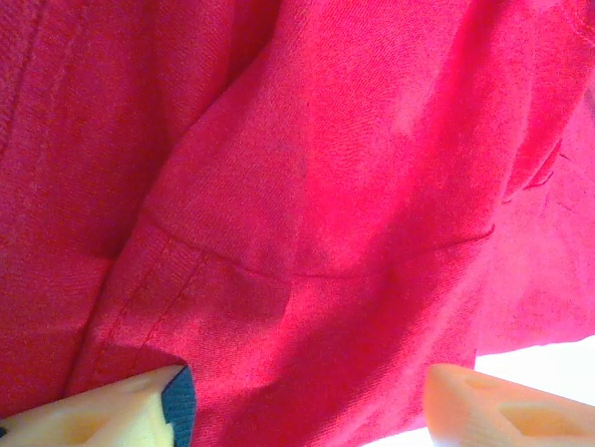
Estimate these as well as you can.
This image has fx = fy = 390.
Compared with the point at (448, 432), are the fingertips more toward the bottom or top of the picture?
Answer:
Top.
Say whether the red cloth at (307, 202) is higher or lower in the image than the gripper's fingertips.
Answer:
Higher.
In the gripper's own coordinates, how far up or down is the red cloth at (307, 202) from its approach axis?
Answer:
Up by 3.6 cm.
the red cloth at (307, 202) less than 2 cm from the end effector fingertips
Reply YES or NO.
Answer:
NO.
